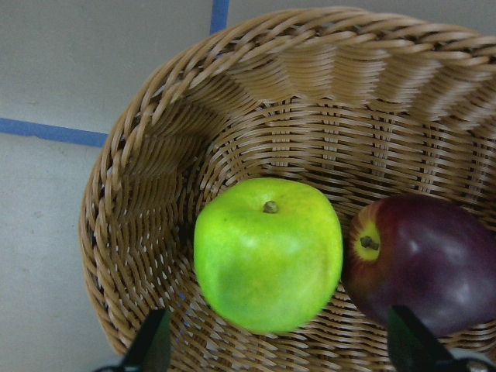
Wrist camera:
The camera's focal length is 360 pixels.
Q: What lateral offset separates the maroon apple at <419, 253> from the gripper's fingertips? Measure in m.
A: 0.075 to the right
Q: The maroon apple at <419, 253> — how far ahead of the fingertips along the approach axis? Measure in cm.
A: 2.7
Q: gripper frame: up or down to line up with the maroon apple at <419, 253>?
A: up
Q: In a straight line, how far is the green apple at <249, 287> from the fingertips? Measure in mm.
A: 25
